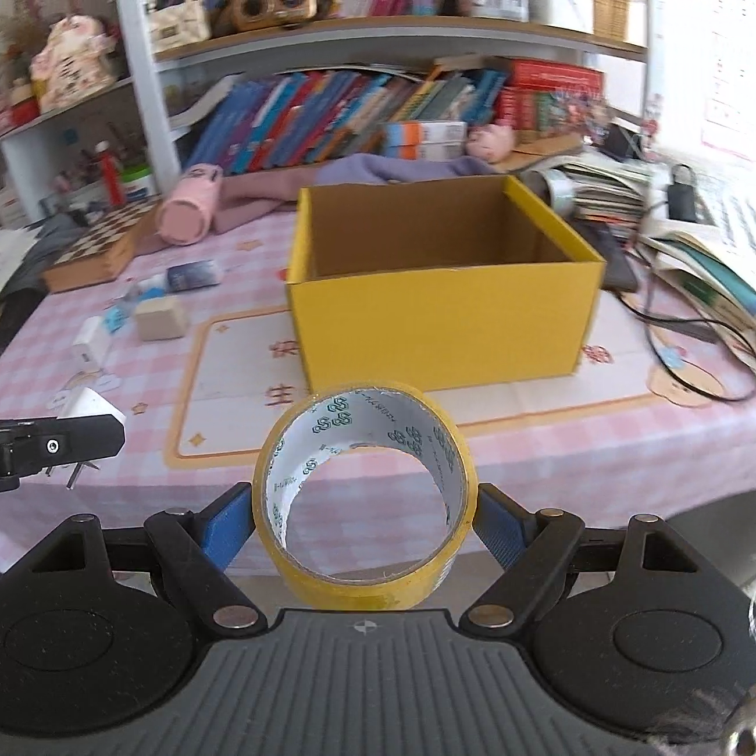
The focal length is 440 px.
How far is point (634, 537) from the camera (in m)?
0.074
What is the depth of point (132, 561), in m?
0.079
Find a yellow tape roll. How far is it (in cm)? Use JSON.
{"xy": [391, 416], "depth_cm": 16.5}
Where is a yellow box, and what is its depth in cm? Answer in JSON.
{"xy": [456, 282], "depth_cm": 29.3}
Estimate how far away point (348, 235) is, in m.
0.482
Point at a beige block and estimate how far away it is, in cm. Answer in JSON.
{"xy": [159, 318], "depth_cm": 44.1}
